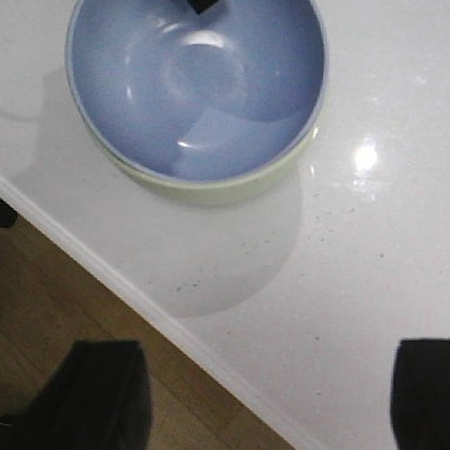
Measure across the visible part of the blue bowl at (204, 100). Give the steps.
Physical size ~ 13.3 cm
Opposite edges: (69, 80), (325, 50)
Size in the image = sqrt((325 - 69)**2 + (80 - 50)**2) = 258 px
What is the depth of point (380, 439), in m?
0.302
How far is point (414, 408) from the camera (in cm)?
9.5
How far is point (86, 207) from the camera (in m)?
0.361
